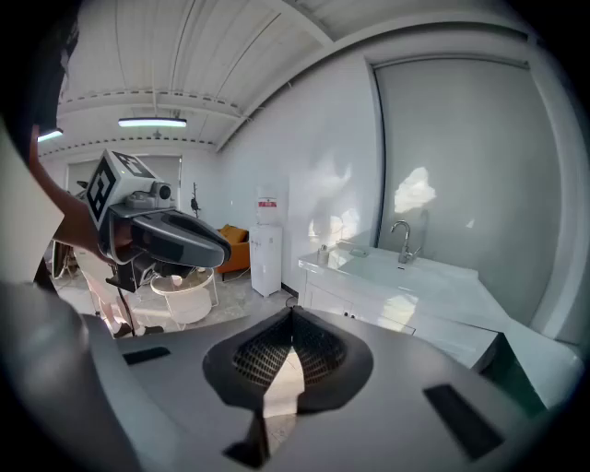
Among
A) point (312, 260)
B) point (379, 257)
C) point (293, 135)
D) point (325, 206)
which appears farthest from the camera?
point (293, 135)

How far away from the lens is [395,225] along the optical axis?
27.48 inches

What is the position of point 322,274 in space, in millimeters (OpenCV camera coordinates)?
(133, 181, 661)

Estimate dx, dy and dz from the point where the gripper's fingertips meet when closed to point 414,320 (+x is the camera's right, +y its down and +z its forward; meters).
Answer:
(0.467, 0.267, 0.284)

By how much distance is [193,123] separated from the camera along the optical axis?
2121 millimetres

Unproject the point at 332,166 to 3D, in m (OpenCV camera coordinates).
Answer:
(0.319, -0.605, 1.091)

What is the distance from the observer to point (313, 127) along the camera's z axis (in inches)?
45.53

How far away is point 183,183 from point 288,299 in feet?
12.984

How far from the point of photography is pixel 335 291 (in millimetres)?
658

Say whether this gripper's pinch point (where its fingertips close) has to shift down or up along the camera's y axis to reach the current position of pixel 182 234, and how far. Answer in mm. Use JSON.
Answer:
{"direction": "up", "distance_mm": 56}

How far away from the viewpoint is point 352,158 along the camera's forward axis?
3.124 ft

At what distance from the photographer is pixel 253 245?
1614 millimetres

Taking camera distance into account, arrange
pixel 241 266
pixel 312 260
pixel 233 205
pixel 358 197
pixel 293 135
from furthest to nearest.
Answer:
pixel 233 205
pixel 241 266
pixel 293 135
pixel 358 197
pixel 312 260

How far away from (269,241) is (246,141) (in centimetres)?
201.0

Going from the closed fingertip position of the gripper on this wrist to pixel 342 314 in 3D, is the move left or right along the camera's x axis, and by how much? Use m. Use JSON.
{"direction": "right", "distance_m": 0.249}

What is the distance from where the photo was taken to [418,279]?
555 mm

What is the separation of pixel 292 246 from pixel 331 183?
0.783 meters

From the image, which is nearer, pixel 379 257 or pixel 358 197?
pixel 379 257

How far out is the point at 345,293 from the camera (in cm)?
61.6

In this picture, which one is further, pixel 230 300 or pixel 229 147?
pixel 229 147

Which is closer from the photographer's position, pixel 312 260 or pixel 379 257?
pixel 312 260

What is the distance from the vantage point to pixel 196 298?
1045 millimetres

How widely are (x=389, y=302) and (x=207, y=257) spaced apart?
625mm

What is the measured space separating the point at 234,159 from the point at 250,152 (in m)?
0.768

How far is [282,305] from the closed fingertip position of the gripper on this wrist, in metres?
1.560

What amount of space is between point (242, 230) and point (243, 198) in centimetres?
56.1

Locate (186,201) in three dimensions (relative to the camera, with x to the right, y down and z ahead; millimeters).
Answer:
(-2961, -984, 3195)
